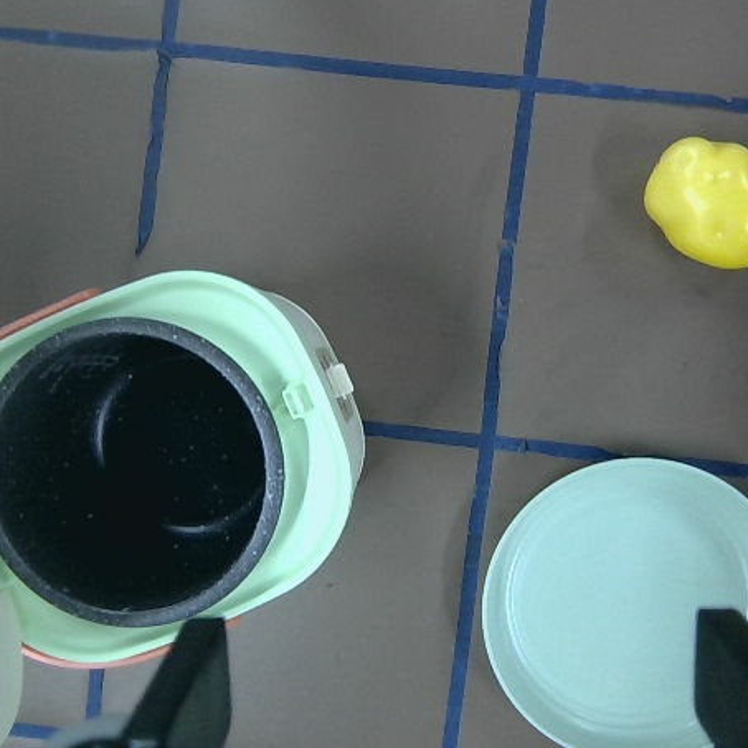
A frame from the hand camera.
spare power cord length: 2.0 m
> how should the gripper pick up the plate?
Pinch it by the rim
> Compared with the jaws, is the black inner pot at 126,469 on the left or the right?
Left, no doubt.
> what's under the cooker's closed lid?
The lid isn't closed, it's open
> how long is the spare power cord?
2.0 m
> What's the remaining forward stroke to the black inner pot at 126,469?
Around 0.294 metres to go.
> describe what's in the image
An open light green cooker with a dark inner pot, a pale plate and a shiny yellow object sit on a grey surface marked with blue tape lines.
